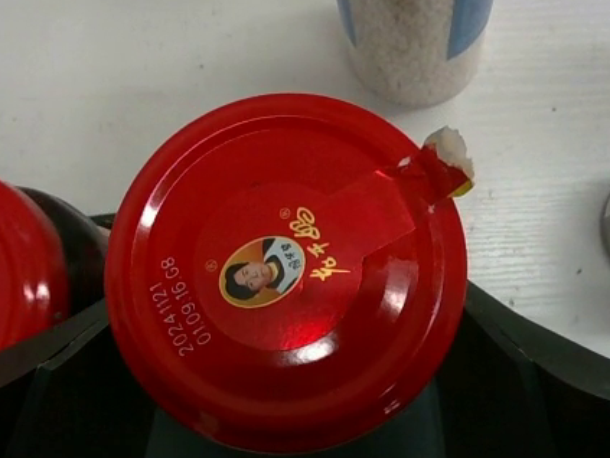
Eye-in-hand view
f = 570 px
Q: How far apart are point (28, 242) and point (0, 123) in real space, point to point?
A: 20.1 centimetres
Q: Give me the range from the camera to point (584, 15).
A: 24.8 centimetres
Q: closest to cam between point (28, 242) and point (56, 65)?
A: point (28, 242)
Q: Seen from the camera, which is farther off, point (224, 369) or point (0, 123)?
A: point (0, 123)
